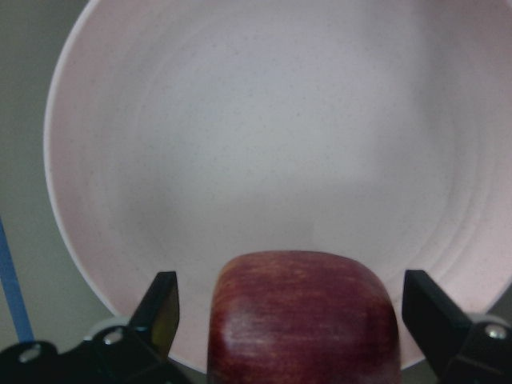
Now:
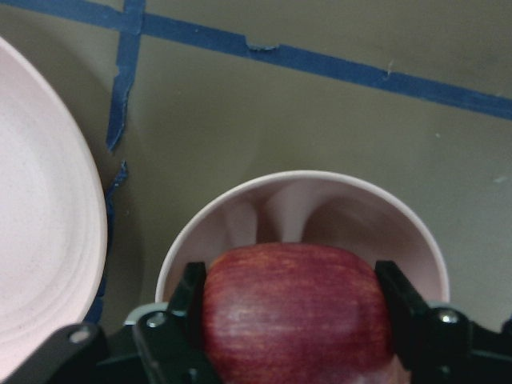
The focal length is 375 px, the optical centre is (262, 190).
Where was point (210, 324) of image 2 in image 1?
moved
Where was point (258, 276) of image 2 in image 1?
moved
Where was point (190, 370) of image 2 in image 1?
on the gripper
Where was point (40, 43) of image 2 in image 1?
out of view
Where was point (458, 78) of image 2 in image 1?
out of view
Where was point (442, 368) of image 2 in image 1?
on the gripper
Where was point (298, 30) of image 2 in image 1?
out of view
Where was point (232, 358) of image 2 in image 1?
moved
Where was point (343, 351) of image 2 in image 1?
moved
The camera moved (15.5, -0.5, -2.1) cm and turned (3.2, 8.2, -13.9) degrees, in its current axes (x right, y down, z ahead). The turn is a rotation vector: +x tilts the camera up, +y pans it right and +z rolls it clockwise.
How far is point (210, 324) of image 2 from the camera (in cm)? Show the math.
In image 1: it moved, so can't triangulate
Depth by eye ≈ 12.0 cm
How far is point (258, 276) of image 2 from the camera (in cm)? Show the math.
In image 1: it moved, so can't triangulate
Depth by eye ≈ 12.8 cm
